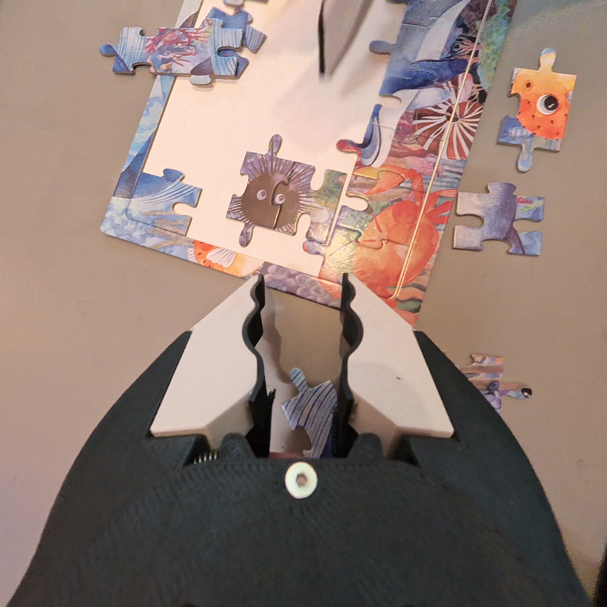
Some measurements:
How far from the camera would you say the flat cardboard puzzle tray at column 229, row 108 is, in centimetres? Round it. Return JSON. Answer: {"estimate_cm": 17}
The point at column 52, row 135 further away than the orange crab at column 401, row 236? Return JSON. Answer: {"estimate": true}
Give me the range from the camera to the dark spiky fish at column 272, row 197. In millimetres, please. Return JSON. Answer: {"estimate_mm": 165}
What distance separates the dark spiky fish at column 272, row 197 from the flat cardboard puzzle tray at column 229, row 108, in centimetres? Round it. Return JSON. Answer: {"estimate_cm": 7}
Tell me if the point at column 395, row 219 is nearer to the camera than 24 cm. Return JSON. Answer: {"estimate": true}
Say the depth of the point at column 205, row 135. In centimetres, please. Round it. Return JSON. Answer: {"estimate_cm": 17}
